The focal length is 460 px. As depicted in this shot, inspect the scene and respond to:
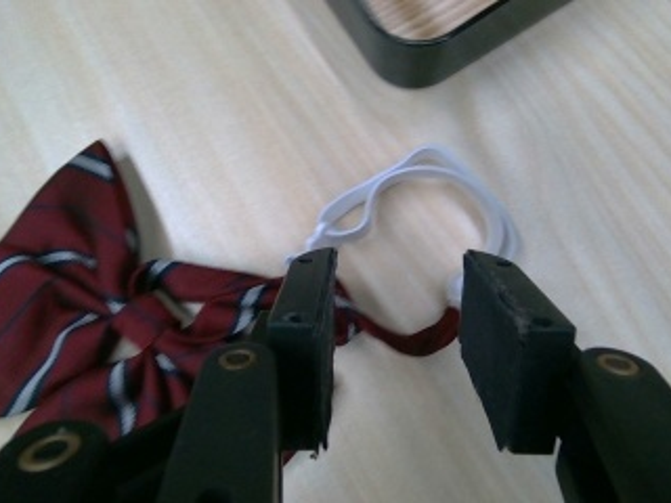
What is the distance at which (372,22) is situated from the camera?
13.8 cm

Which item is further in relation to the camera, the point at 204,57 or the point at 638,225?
the point at 204,57

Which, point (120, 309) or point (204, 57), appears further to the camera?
point (204, 57)

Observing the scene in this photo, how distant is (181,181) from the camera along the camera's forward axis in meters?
0.17

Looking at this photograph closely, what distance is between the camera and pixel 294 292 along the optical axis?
84 mm

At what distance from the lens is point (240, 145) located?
0.17 m

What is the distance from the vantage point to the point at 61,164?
0.576 ft

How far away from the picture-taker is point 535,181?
160 millimetres

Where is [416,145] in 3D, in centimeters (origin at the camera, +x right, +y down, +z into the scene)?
(3.0, -3.9, 16.5)

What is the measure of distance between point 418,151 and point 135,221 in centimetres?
10.3

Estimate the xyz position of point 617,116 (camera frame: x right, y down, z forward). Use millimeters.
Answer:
(102, -49, 160)

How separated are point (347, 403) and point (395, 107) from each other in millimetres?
107

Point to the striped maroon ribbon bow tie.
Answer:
(45, 304)

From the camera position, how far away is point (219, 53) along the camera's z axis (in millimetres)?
176

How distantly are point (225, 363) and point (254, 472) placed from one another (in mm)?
23

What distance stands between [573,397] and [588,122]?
0.430ft

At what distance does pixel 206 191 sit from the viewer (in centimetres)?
17.0
